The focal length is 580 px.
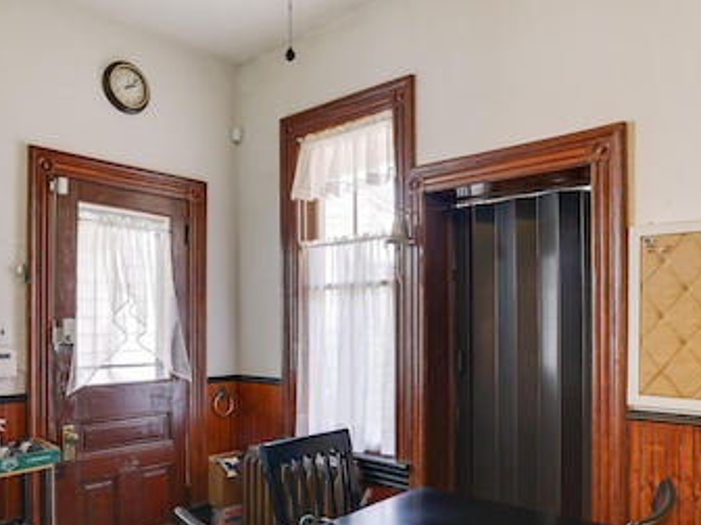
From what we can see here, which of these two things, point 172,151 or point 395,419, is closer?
point 395,419

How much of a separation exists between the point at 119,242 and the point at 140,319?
477mm

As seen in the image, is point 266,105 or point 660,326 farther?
point 266,105

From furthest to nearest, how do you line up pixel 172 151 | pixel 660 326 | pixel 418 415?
1. pixel 172 151
2. pixel 418 415
3. pixel 660 326

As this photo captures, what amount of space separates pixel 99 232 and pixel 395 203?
5.64ft

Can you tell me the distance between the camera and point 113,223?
343 centimetres

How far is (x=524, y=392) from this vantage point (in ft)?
9.80

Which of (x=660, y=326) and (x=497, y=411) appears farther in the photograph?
(x=497, y=411)

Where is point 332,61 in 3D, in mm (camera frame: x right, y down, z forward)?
(-119, -1200, 3703)

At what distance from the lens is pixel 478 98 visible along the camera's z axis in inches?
119

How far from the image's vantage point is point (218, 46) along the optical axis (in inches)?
157

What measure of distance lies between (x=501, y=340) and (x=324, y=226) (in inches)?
50.7

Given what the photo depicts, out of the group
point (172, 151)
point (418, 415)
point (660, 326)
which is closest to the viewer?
point (660, 326)

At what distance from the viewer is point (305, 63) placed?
3.84 m

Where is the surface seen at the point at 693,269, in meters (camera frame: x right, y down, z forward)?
(1.31, 0.04, 2.31)

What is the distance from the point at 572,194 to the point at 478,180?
453 mm

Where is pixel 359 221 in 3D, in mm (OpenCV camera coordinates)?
(47, -222, 3473)

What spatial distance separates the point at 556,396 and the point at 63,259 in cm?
271

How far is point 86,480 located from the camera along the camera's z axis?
10.3ft

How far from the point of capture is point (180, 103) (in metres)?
3.88

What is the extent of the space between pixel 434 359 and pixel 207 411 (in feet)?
5.37

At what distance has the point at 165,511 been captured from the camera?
3496 mm

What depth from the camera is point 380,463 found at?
124 inches
